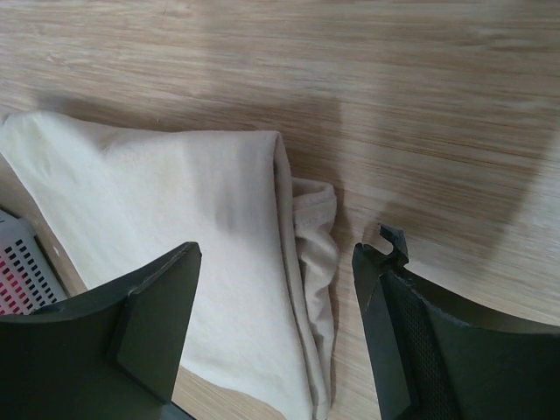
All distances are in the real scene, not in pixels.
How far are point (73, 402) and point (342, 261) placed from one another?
124 millimetres

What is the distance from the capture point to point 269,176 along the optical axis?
133 mm

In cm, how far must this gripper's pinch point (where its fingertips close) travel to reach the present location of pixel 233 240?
2.5

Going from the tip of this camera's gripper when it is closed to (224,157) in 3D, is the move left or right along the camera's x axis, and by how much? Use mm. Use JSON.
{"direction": "left", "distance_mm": 21}

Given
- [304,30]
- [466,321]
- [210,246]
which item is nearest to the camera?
[466,321]

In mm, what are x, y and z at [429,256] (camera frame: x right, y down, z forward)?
(60, 19, 140)

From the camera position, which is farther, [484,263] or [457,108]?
[484,263]

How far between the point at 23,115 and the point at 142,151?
0.12 metres

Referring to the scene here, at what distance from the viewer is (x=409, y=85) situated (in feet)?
0.36

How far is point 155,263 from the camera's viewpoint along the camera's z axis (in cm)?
11.3

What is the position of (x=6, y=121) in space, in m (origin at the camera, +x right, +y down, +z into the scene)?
(-0.187, -0.060, 0.231)

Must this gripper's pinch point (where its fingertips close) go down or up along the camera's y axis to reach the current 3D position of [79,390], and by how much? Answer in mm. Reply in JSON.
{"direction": "down", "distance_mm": 17}

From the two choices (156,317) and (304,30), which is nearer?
(156,317)

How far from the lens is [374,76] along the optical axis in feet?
0.38

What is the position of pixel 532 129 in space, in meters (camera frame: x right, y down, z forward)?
(0.074, -0.024, 0.099)

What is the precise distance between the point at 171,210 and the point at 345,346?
0.12m

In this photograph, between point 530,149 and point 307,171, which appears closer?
point 530,149

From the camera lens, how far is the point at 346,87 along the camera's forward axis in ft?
0.40

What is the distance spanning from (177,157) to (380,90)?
0.303 ft

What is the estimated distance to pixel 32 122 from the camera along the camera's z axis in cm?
21.8

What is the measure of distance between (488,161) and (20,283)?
49.8 centimetres

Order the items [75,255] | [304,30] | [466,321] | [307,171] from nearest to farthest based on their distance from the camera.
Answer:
[466,321], [304,30], [307,171], [75,255]

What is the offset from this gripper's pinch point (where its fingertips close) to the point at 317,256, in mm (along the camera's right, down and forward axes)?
(19, 3, 1)

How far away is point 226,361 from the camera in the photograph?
24.0cm

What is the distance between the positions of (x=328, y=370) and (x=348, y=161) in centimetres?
13.6

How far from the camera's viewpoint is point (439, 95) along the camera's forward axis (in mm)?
108

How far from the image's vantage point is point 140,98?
0.19 meters
